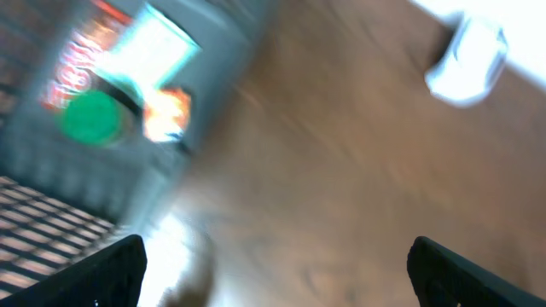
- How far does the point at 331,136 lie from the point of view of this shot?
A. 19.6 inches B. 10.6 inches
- A.
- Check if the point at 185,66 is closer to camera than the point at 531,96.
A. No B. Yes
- B.
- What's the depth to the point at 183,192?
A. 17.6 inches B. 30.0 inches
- A.
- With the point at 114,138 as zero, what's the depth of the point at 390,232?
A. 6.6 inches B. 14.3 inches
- A.
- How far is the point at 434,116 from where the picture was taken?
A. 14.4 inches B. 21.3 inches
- B.
